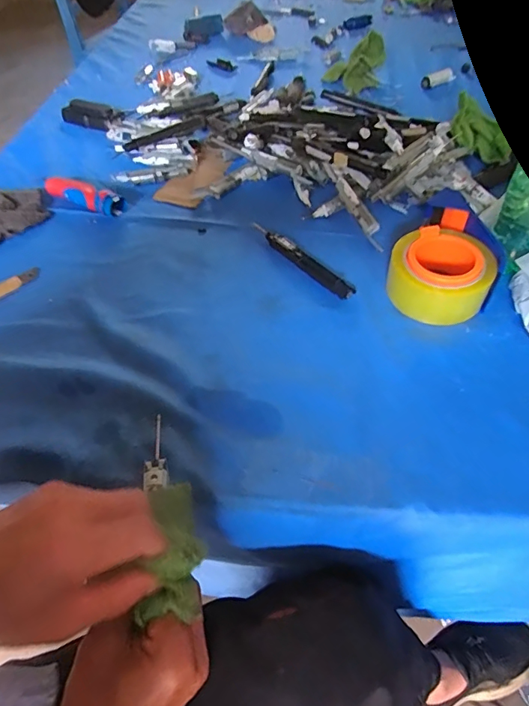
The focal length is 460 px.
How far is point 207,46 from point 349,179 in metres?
0.60

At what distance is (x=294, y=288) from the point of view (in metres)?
0.51

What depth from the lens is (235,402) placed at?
1.390 ft

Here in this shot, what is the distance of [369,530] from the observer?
14.74 inches

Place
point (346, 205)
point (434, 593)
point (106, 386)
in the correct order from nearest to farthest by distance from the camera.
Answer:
point (106, 386)
point (434, 593)
point (346, 205)

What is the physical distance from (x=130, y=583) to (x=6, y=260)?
452mm

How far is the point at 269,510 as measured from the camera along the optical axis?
36.8cm

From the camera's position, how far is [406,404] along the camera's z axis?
420 millimetres

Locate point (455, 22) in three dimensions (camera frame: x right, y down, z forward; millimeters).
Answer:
(439, -759, 1053)

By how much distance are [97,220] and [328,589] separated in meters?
0.52

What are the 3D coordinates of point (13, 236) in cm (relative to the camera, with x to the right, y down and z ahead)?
(-32.2, -14.9, 58.6)

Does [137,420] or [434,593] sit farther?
[434,593]

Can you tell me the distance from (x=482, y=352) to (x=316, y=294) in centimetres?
17.8

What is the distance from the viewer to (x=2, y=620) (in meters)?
0.24

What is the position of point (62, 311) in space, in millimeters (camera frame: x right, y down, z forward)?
(-222, -46, 503)

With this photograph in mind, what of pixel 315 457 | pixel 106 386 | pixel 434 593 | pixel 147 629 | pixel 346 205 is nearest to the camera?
pixel 147 629

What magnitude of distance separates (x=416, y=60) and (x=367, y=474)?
879 millimetres

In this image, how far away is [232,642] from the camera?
1.079 ft

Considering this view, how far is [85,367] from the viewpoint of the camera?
1.457ft

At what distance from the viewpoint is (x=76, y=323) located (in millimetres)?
488

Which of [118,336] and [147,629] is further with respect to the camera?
[118,336]

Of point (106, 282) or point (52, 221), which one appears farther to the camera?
point (52, 221)

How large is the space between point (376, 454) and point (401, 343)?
0.13 meters
